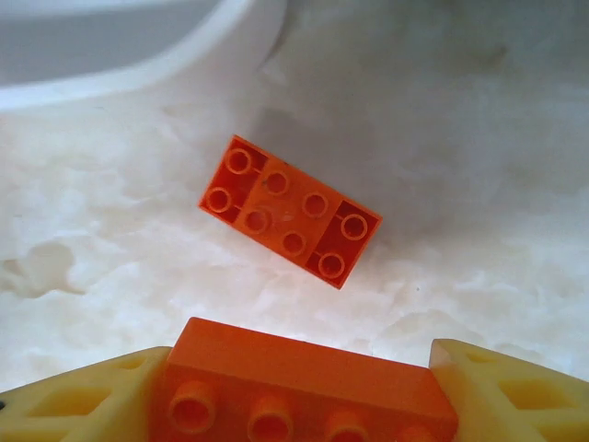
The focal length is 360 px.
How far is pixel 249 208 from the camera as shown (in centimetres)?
13.7

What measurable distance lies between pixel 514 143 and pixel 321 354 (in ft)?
0.382

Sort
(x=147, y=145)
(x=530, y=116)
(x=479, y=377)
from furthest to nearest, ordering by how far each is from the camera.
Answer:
1. (x=147, y=145)
2. (x=530, y=116)
3. (x=479, y=377)

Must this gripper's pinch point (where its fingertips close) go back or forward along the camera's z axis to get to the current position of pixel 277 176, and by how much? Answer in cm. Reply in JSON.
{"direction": "forward", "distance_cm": 4.1}

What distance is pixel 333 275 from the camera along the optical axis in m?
0.131

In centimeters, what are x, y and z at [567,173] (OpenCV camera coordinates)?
(10.5, -2.0, 13.8)

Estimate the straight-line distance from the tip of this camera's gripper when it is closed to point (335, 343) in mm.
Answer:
69

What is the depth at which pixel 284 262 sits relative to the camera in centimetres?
15.7

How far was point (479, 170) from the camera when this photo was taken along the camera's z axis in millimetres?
142

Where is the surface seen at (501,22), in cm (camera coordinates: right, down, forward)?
(7.8, -7.7, 13.6)

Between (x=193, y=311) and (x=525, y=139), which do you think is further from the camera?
(x=193, y=311)

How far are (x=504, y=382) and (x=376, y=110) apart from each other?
10.8cm

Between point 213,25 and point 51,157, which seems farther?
point 51,157

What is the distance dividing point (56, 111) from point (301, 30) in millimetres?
116

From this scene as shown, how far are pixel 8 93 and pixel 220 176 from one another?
0.066m

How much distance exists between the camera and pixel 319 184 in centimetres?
13.3

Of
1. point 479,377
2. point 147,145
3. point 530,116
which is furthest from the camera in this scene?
point 147,145

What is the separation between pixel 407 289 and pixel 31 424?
13.0cm

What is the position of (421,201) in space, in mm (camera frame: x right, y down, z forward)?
(52, -10, 147)

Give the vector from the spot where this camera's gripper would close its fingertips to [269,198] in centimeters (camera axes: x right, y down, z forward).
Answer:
(-1.0, -4.5, 4.2)

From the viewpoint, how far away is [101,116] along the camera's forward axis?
0.161 meters

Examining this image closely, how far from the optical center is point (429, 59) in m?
0.141

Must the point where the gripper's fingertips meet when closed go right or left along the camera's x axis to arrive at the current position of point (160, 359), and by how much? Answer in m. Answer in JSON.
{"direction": "left", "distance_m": 0.030}

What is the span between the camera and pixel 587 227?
13.9 cm

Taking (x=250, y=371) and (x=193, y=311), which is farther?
(x=193, y=311)

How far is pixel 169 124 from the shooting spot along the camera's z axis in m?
0.158

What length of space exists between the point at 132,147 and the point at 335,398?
0.459 ft
